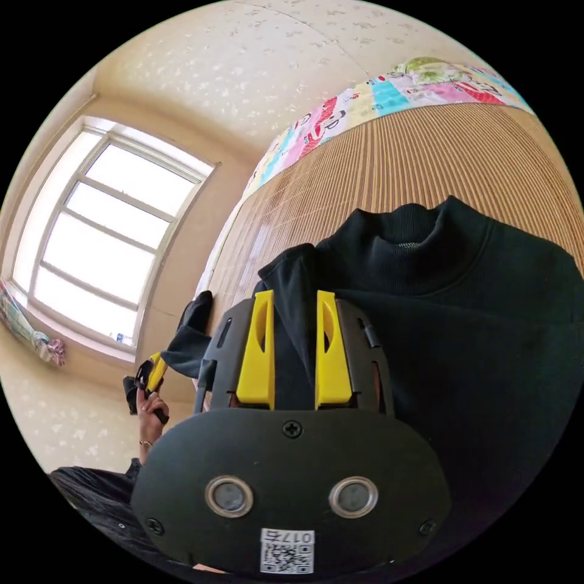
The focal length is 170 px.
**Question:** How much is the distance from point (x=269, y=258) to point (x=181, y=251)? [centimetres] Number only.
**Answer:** 97.8

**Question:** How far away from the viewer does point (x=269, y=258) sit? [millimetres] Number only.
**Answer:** 295

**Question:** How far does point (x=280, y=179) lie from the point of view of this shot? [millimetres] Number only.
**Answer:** 416

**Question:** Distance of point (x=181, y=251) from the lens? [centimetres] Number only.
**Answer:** 95.7

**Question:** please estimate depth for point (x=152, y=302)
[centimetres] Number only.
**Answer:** 88.6

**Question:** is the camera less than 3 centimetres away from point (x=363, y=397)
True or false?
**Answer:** False

